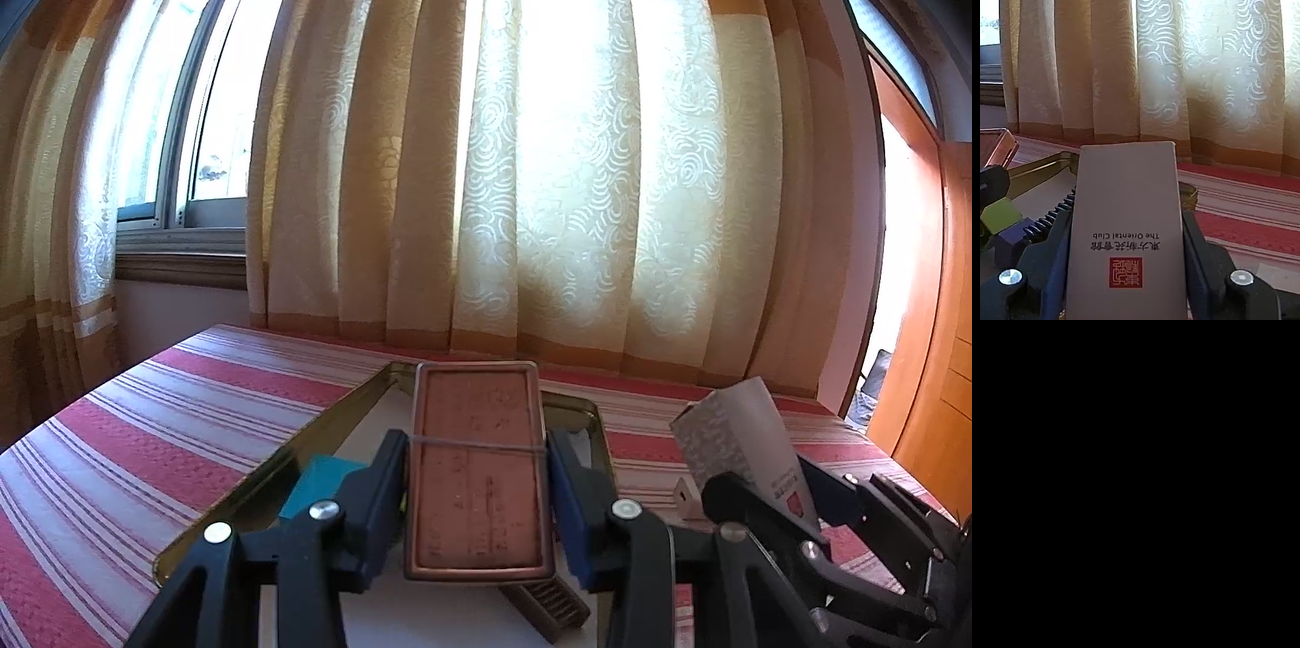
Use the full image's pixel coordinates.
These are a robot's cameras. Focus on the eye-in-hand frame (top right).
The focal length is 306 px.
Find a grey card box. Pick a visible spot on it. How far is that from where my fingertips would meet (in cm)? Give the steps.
Where the fingertips would meet: at (1125, 224), depth ≈ 12.9 cm
Grey card box: at (1127, 235), depth ≈ 10.2 cm
Ahead = object depth - fingertip depth = 10.2 - 12.9 = -2.7 cm
Right of the fingertips ≈ 0.0 cm
Down from the fingertips ≈ -0.4 cm
Total distance = √(ahead² + right² + down²) = √((-2.7)² + 0.0² + (-0.4)²) = 2.7 cm
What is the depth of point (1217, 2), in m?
0.448
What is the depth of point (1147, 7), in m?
0.457
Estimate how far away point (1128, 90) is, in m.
0.532
